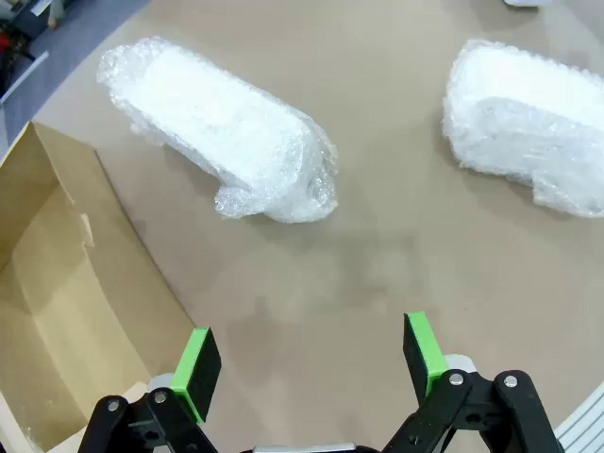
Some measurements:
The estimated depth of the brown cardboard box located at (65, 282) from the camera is 28 cm.
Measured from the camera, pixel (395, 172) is 25 cm away.
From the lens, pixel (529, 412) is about 7 cm away.
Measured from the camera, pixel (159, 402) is 9 cm away.
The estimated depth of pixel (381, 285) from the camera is 24 cm.
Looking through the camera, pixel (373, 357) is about 24 cm away.
